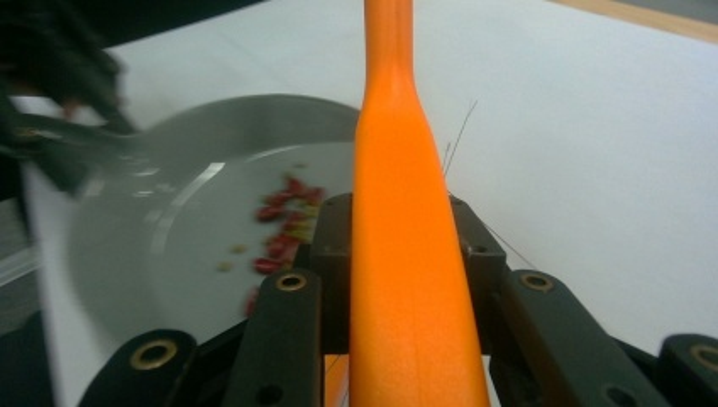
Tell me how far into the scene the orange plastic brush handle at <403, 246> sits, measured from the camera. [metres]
0.077

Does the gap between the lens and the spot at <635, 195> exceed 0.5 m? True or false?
false

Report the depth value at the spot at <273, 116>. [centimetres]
25.2

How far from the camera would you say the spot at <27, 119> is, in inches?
7.3

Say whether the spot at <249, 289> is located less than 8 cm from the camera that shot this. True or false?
false

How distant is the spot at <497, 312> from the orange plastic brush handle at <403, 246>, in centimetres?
2.3

